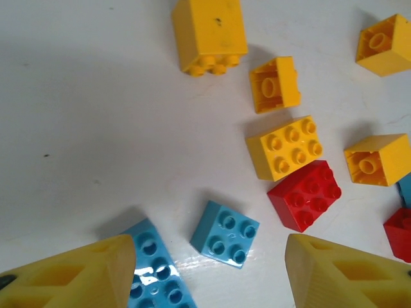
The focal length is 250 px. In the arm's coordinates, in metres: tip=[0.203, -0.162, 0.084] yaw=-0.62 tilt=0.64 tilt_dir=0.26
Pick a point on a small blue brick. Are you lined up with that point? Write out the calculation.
Small blue brick: pixel (225, 234)
Going straight down, the gripper lands at: (161, 213)
Gap right in the picture ≈ 0.035 m
Gap up in the picture ≈ -0.012 m
Picture right, in the arm's axes = (cos(yaw), sin(yaw)) = (cos(-0.62), sin(-0.62)) = (0.814, -0.581)
Picture up, in the arm's axes = (-sin(yaw), cos(yaw)) = (0.581, 0.814)
Move = gap right · picture right + gap up · picture up = 0.035 · (0.814, -0.581) + (-0.012) · (0.581, 0.814) = (0.022, -0.030) m
New position = tip + move = (0.203, -0.162) + (0.022, -0.030) = (0.225, -0.192) m
Distance to move = √(0.022² + (-0.030)²) = 0.037 m
Lined up (within 0.02 m)? 0.037 ≥ 0.02, so no
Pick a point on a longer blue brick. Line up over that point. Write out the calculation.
Longer blue brick: pixel (154, 272)
Going straight down, the gripper lands at: (161, 213)
Gap right in the picture ≈ -0.009 m
Gap up in the picture ≈ -0.026 m
Picture right, in the arm's axes = (cos(yaw), sin(yaw)) = (cos(-0.62), sin(-0.62)) = (0.814, -0.581)
Picture up, in the arm's axes = (-sin(yaw), cos(yaw)) = (0.581, 0.814)
Move = gap right · picture right + gap up · picture up = -0.009 · (0.814, -0.581) + (-0.026) · (0.581, 0.814) = (-0.022, -0.016) m
New position = tip + move = (0.203, -0.162) + (-0.022, -0.016) = (0.181, -0.178) m
Distance to move = √((-0.022)² + (-0.016)²) = 0.027 m
Lined up to begin with (within 0.02 m)? 0.027 ≥ 0.02, so no
